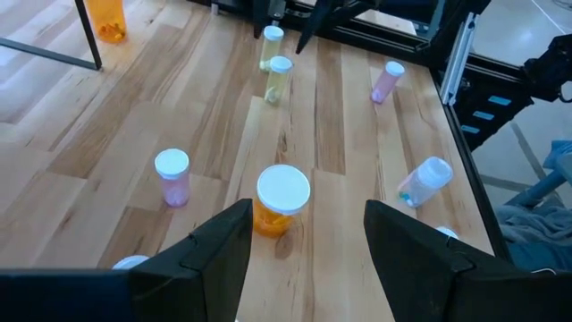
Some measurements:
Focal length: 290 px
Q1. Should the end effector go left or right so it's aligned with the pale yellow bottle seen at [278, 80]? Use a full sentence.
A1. To reach the pale yellow bottle seen at [278, 80], the hand has to go left.

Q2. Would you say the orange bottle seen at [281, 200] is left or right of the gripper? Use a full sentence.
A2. From the hand's current position, the orange bottle seen at [281, 200] is to the left.

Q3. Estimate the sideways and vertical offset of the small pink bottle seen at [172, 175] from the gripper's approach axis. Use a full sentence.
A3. The in-plane displacement from the gripper axis to the small pink bottle seen at [172, 175] amounts to 0.104 m to the left and 0.033 m down.

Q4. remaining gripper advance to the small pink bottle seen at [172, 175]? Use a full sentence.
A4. Along where the gripper points, the separation between its tips and the small pink bottle seen at [172, 175] is 0.118 m.

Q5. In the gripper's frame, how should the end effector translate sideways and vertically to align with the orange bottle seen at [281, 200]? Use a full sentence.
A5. To line the gripper up with the orange bottle seen at [281, 200] in its own frame, it should move 0.015 m to the left and 0.053 m down.

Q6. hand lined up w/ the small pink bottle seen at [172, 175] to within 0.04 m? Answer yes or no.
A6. No.

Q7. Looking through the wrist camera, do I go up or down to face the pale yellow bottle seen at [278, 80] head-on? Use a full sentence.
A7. Going by the hand-eye camera, the hand must shift toward the pale yellow bottle seen at [278, 80] up.

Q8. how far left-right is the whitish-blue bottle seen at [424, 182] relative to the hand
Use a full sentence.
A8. Measured left/right from the fingertips, the whitish-blue bottle seen at [424, 182] sits 0.136 m to the right.

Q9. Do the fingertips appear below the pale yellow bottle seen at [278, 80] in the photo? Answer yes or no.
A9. Yes.

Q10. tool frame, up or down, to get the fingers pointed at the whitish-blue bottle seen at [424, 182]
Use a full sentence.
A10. To aim directly at the whitish-blue bottle seen at [424, 182], the end effector must shift, in its own frame, down.

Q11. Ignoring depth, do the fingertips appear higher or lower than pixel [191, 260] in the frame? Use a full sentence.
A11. In the frame, the fingertips appear higher than pixel [191, 260].

